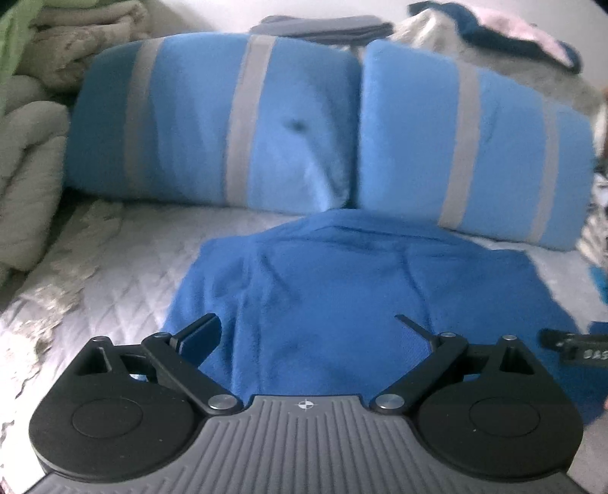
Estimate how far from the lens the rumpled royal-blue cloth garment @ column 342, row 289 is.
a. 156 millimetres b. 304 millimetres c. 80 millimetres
b.
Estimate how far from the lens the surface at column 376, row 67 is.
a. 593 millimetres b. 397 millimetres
b.
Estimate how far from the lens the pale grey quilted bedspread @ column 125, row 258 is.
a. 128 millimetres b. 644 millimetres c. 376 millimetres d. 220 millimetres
c.
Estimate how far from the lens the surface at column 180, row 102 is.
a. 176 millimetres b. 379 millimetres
b.
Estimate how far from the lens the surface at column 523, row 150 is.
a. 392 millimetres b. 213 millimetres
a.
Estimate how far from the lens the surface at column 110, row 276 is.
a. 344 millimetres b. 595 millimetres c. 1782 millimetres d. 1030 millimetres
a.
